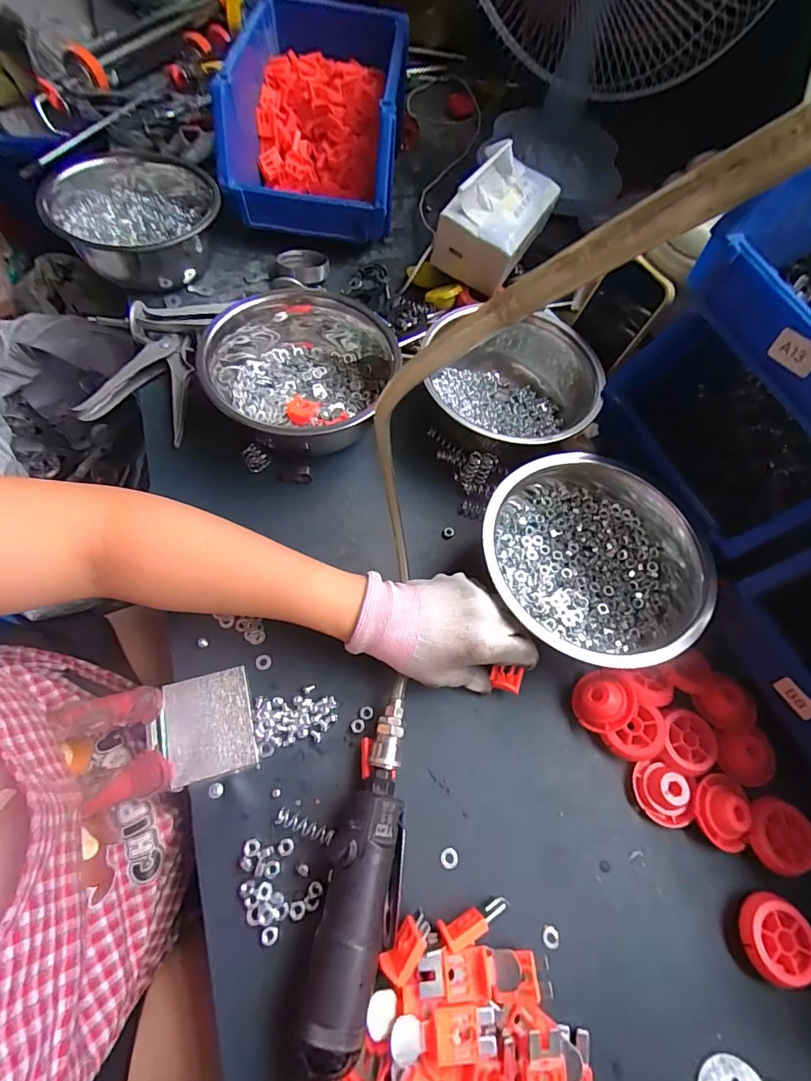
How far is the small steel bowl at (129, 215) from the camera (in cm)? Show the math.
Opposite edges: (36, 201), (222, 201)
Physical span ≈ 21.9 cm
Span in the image = 222 - 36 = 186 px
Focal length ≈ 460 px
Depth = focal length * physical span / span in the image = 460 * 21.9 / 186 = 54.2 cm
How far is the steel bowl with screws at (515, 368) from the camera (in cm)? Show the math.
Opposite edges: (423, 382), (605, 382)
Physical span ≈ 18.9 cm
Span in the image = 605 - 423 = 182 px
Depth = focal length * physical span / span in the image = 460 * 18.9 / 182 = 47.8 cm
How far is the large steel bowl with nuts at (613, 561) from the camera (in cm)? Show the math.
Opposite edges: (485, 565), (715, 565)
Physical span ≈ 20.2 cm
Span in the image = 715 - 485 = 230 px
Depth = focal length * physical span / span in the image = 460 * 20.2 / 230 = 40.4 cm
